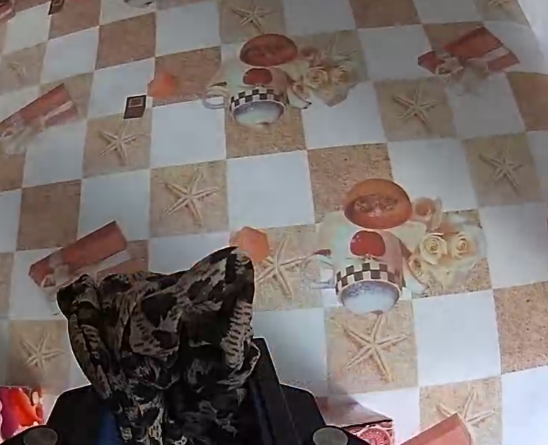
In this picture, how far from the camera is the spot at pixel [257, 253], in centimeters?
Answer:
The camera sees the spot at pixel [257, 253] at a depth of 34.1 cm.
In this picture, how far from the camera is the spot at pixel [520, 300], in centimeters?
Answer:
The camera sees the spot at pixel [520, 300] at a depth of 30.9 cm.
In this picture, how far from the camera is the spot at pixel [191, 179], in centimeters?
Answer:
The camera sees the spot at pixel [191, 179] at a depth of 36.6 cm.
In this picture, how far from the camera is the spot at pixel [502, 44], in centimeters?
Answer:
The camera sees the spot at pixel [502, 44] at a depth of 38.2 cm.
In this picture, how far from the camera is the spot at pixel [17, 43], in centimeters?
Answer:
The camera sees the spot at pixel [17, 43] at a depth of 44.6 cm.
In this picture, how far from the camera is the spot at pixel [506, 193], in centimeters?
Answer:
The camera sees the spot at pixel [506, 193] at a depth of 33.7 cm.
